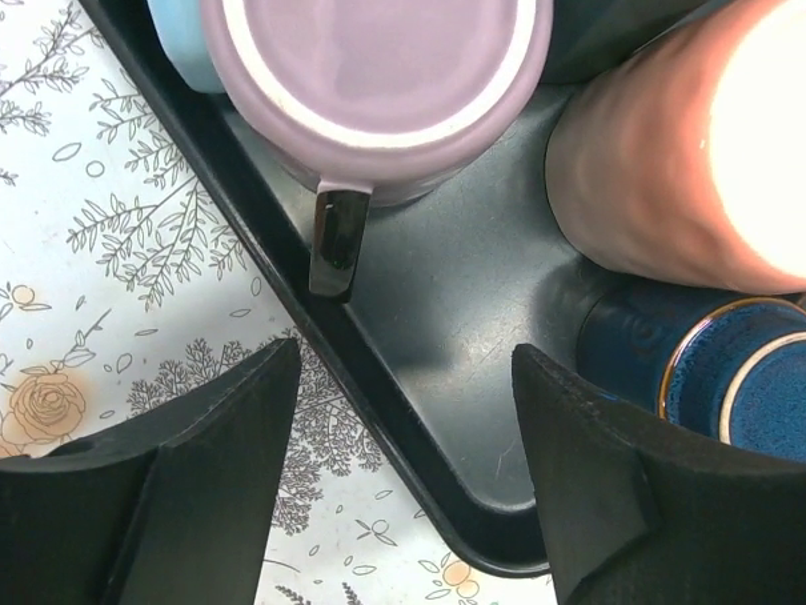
The side offset from the fingertips to the small dark blue mug works out to 9.5 cm right.
The small dark blue mug sits 14.3 cm from the camera.
